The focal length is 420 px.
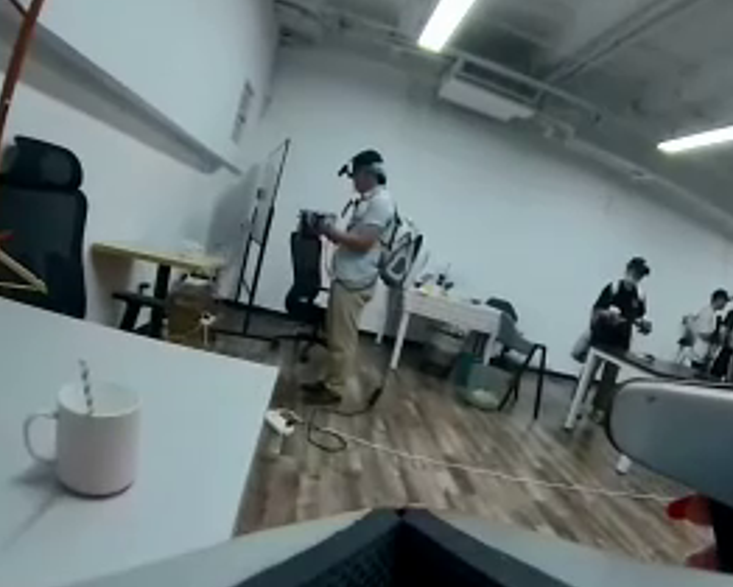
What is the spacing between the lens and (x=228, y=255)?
4.359m

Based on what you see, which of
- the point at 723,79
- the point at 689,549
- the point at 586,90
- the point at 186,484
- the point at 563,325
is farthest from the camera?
the point at 563,325

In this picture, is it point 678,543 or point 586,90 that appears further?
point 586,90

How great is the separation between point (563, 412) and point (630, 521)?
1.767 meters

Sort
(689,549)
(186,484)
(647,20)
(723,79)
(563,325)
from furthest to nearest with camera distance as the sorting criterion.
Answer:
(563,325)
(723,79)
(647,20)
(689,549)
(186,484)

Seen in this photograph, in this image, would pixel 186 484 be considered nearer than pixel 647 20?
Yes

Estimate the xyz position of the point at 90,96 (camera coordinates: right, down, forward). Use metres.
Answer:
(-1.213, -0.866, 1.599)

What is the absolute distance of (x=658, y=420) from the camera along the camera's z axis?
0.095 meters

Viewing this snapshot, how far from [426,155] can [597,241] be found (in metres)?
2.328

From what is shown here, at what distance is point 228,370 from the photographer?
2.547 ft

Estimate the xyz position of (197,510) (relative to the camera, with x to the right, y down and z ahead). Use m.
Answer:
(-0.170, 0.214, 0.379)

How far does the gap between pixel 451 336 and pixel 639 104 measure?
11.254ft

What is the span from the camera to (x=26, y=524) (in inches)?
11.15

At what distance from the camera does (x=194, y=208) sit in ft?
11.240

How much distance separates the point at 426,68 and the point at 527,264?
248.6 centimetres

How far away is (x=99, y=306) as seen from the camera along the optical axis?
2205mm

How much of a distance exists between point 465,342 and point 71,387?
144.84 inches

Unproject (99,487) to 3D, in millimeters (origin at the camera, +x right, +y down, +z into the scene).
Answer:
(-256, 183, 346)

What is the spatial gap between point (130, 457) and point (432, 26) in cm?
343.3

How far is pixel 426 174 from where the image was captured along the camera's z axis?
4.509 m

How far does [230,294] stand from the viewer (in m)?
4.515

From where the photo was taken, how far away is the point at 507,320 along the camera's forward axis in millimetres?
3598

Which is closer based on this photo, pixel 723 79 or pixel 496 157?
pixel 723 79
